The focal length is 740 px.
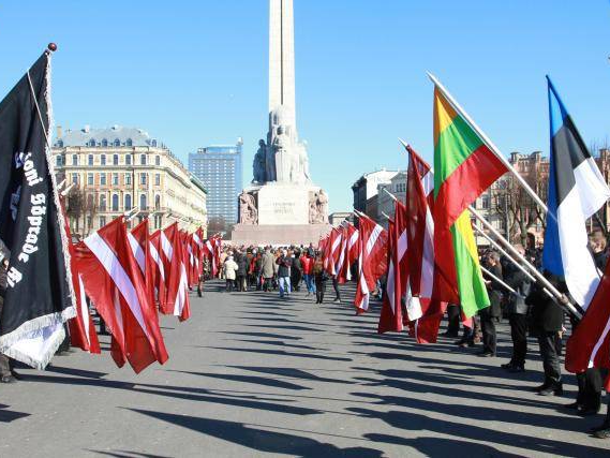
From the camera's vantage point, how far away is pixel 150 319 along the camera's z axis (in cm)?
898

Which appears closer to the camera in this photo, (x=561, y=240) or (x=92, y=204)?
(x=561, y=240)

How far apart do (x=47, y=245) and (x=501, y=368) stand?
280 inches

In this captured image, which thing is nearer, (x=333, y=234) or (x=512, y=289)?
(x=512, y=289)

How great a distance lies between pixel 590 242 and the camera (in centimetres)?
787

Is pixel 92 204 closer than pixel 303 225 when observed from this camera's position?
No

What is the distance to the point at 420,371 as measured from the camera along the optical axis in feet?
35.1

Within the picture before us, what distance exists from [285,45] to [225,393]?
141ft

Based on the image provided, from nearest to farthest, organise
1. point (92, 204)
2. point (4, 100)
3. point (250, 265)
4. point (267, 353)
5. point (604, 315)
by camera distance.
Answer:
point (604, 315) < point (4, 100) < point (267, 353) < point (250, 265) < point (92, 204)

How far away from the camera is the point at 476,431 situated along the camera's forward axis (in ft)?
23.2

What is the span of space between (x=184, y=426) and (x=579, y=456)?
364cm

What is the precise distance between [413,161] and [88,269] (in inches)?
170

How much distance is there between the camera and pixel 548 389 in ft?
29.4

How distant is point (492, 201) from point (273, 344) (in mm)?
61981

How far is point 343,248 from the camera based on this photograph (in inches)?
965

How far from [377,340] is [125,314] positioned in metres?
6.71

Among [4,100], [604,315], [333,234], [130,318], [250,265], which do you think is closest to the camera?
[604,315]

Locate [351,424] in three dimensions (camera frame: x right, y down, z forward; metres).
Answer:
(0.46, 1.94, 7.39)

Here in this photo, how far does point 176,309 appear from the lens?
617 inches

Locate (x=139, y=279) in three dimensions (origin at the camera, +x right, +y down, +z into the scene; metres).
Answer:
(-2.06, 0.63, 9.32)

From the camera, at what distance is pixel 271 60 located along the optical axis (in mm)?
49648

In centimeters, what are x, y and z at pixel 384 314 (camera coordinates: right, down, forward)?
(120, 130, 1123)

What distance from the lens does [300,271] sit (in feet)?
102
